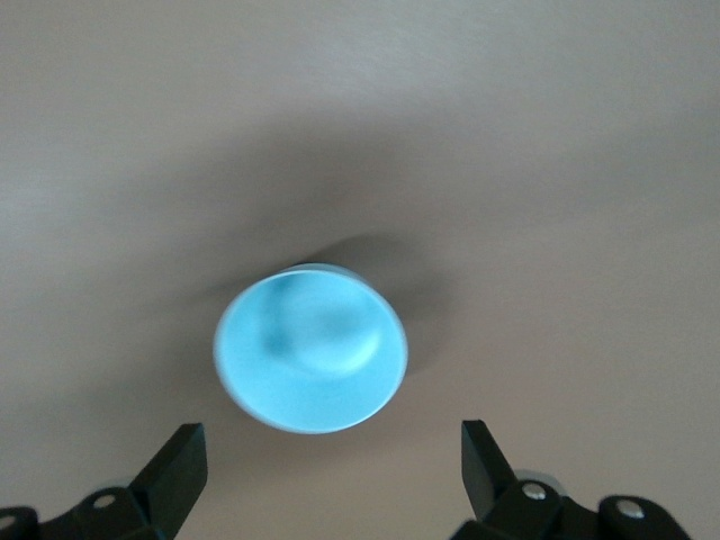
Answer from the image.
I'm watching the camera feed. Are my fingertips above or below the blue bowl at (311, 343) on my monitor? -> below
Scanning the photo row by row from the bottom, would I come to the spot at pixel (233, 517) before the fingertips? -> yes
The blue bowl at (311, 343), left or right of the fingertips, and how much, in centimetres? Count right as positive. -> -2.6
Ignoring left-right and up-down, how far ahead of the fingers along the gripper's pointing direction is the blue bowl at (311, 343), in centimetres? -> 15.6
